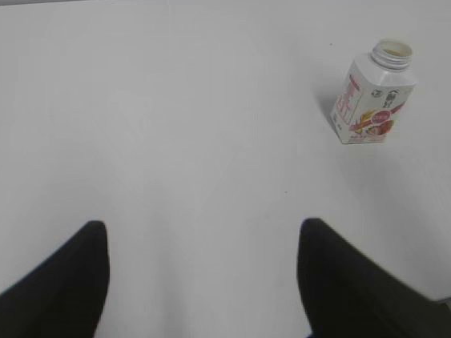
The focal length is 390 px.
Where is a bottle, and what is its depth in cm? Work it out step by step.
Location: (372, 94)
Endpoints: (348, 143), (400, 41)
Size in pixels = sqrt((400 - 348)^2 + (143 - 41)^2) = 114 px
True size: about 12.7 cm
Depth = focal length * true size / size in pixels = 390 * 12.7 / 114 = 43.4 cm
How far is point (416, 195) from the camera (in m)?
0.418
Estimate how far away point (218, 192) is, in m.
0.422
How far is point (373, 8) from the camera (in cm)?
67.9
